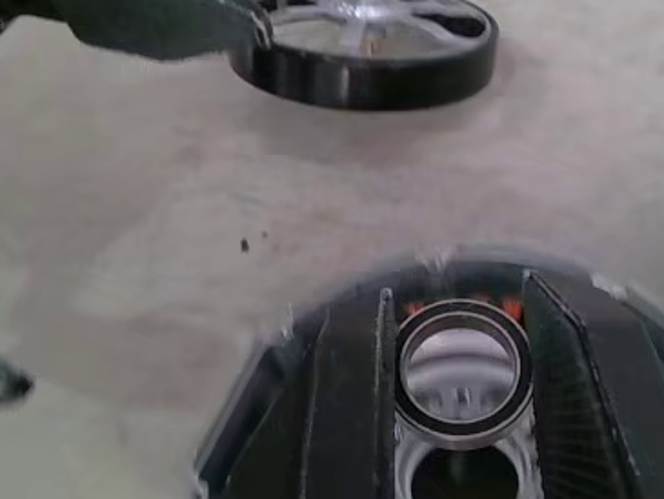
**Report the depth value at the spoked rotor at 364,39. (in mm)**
223

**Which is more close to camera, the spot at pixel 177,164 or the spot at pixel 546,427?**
spot at pixel 546,427

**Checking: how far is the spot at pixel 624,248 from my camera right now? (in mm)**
173

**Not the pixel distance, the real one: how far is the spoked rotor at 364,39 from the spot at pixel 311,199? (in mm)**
56

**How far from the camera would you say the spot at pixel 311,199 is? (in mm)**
207

